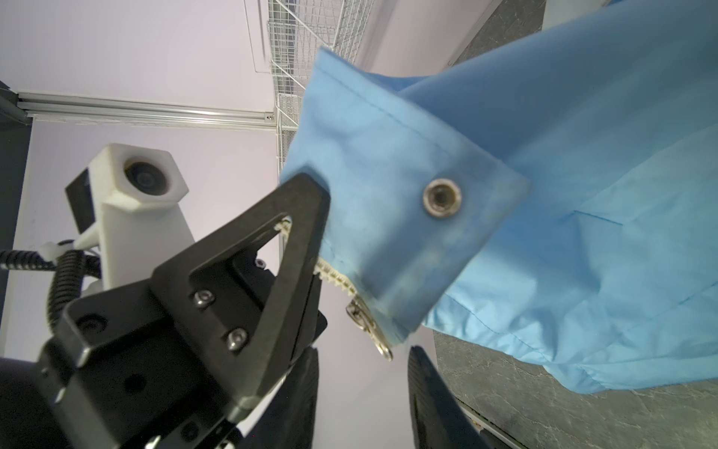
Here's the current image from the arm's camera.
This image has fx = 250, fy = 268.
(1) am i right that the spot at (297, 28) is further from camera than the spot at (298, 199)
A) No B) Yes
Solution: B) Yes
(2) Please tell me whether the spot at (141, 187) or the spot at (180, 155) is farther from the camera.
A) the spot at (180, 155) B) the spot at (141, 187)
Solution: A) the spot at (180, 155)
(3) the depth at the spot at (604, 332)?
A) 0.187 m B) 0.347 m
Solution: A) 0.187 m
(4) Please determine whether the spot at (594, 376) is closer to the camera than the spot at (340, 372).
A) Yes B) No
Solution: A) Yes
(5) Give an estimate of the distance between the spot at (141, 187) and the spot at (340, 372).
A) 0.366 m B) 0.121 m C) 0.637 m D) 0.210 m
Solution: C) 0.637 m
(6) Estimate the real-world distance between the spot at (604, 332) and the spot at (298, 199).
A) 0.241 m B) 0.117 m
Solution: A) 0.241 m
